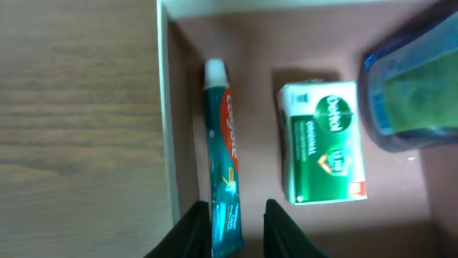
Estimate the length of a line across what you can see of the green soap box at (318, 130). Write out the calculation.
Actual size ~ 8.8 cm
Edges: (314, 79), (326, 203)
Apparent size = sqrt((326 - 314)**2 + (203 - 79)**2) = 125 px
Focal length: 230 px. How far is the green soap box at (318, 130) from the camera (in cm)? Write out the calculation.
Depth = focal length * actual size / apparent size = 230 * 8.8 / 125 = 16.2 cm
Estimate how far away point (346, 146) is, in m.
0.161
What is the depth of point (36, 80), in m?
0.191
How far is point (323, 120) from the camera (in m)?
0.162
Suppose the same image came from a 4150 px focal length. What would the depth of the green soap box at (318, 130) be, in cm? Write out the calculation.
Depth = focal length * actual size / apparent size = 4150 * 8.8 / 125 = 292.2 cm
